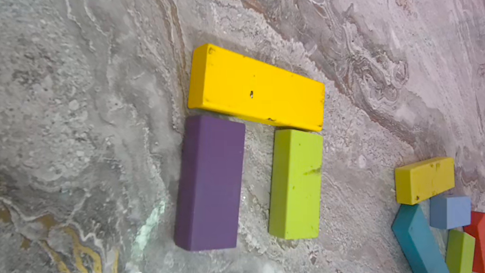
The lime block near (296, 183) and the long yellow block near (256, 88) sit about 2 inches from each other.
